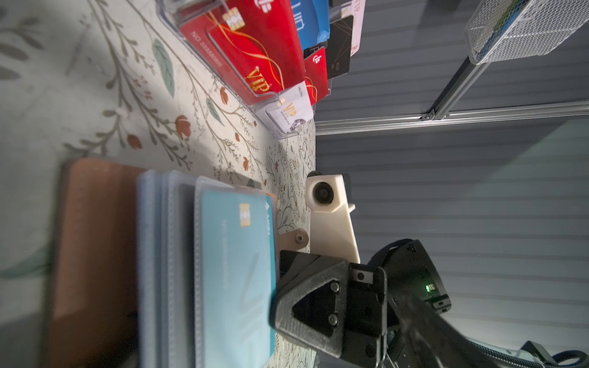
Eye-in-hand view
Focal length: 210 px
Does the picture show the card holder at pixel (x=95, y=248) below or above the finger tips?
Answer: The card holder at pixel (x=95, y=248) appears above the finger tips in the picture.
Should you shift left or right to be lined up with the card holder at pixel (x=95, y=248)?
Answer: Looks like left.
